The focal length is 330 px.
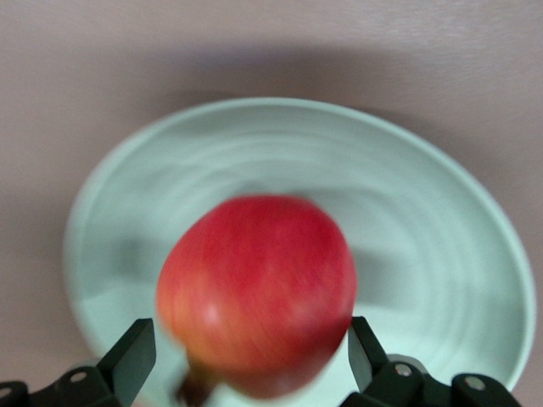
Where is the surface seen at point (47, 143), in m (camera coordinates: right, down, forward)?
(-0.125, -0.034, 0.180)

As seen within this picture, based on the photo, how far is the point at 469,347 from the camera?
163mm

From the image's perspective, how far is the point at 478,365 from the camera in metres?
0.164

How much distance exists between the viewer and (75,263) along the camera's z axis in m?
0.177

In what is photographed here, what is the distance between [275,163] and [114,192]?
0.084m

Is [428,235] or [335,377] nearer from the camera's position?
[428,235]

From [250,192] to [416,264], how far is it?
89mm

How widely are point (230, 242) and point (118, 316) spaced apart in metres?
0.117

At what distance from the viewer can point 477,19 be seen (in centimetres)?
12.3

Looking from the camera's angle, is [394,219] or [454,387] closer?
[454,387]

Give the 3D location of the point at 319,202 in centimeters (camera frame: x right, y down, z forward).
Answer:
(2.2, -0.1, 16.0)

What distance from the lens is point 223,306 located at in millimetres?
119

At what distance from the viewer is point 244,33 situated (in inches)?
5.51

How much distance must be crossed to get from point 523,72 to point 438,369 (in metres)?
0.148

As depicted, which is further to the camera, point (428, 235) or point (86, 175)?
point (86, 175)

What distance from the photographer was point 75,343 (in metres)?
0.246

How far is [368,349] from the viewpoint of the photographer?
119 mm

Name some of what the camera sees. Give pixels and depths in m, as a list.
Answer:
- pomegranate (259, 292): 0.120 m
